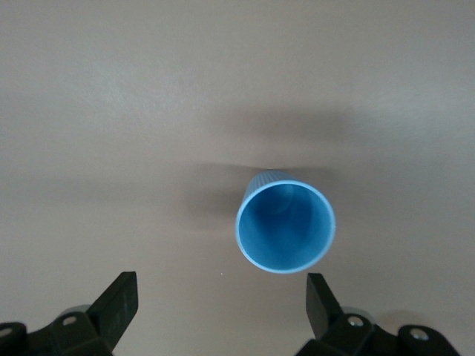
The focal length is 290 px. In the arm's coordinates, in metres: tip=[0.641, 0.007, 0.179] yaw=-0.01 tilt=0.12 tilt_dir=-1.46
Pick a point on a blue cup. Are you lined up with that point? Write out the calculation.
Blue cup: pixel (286, 218)
Where the gripper would land: (228, 204)
Offset right in the image ≈ 0.065 m
Offset up in the image ≈ -0.014 m
Image right, in the arm's axes = (cos(yaw), sin(yaw)) = (cos(-0.01), sin(-0.01)) = (1.000, -0.010)
Image up, in the arm's axes = (-sin(yaw), cos(yaw)) = (0.010, 1.000)
Move = offset right * image right + offset up * image up = 0.065 * (1.000, -0.010) + (-0.014) * (0.010, 1.000) = (0.065, -0.015) m
Target = tip + move = (0.641, 0.007) + (0.065, -0.015) = (0.706, -0.008) m
Length of the move = sqrt(0.065^2 + (-0.015)^2) = 0.067 m
Lined up (within 0.02 m)? 0.067 >= 0.02, so no
